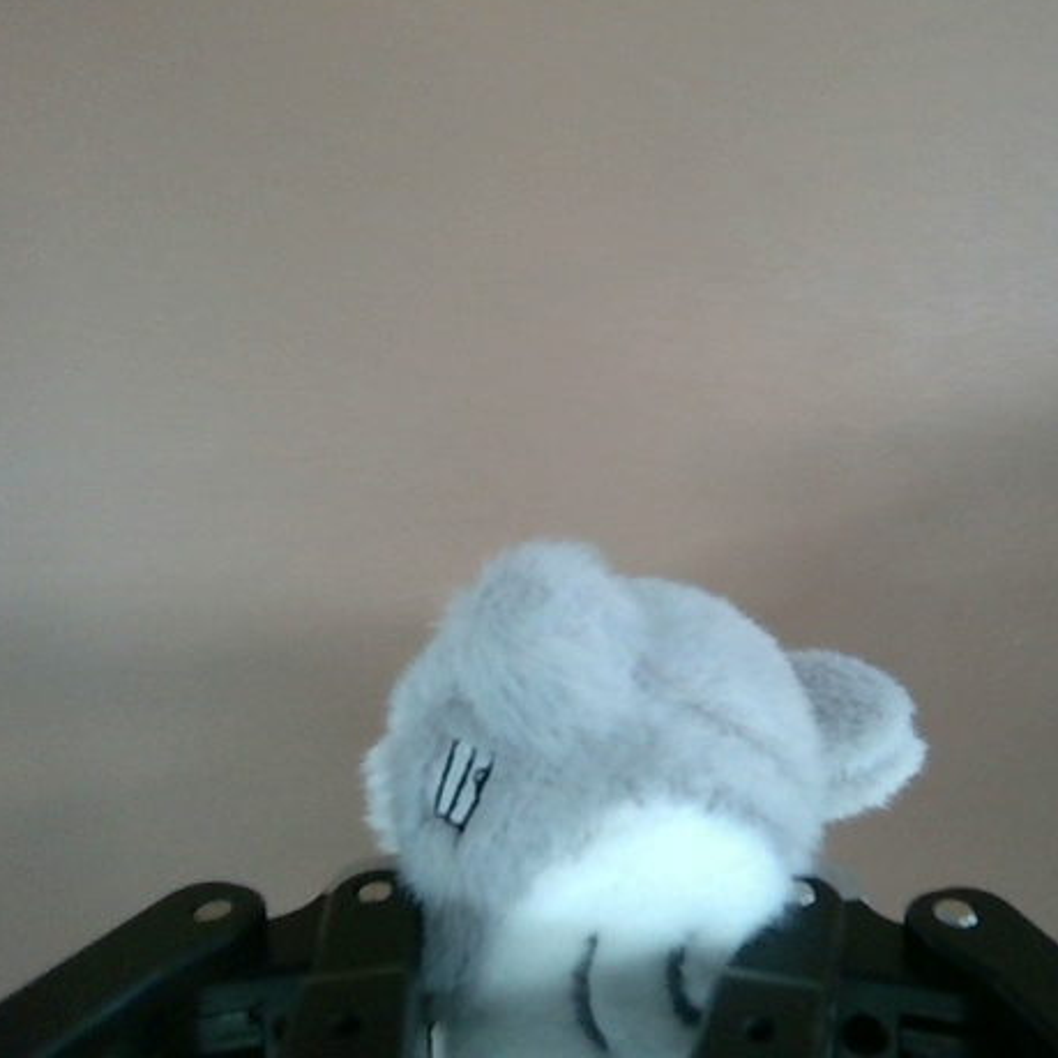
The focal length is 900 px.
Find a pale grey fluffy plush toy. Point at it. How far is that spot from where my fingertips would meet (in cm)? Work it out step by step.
Where the fingertips would meet: pixel (605, 852), depth: about 16.4 cm
Pale grey fluffy plush toy: pixel (611, 775), depth: about 10.5 cm
Ahead = object depth - fingertip depth = 10.5 - 16.4 = -5.9 cm
Right of the fingertips: about 0.4 cm
Down from the fingertips: about -3.2 cm
Distance = sqrt(ahead^2 + right^2 + down^2) = sqrt((-5.9)^2 + 0.4^2 + (-3.2)^2) = 6.7 cm
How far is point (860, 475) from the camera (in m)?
0.283
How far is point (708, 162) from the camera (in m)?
0.272
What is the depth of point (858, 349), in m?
0.282
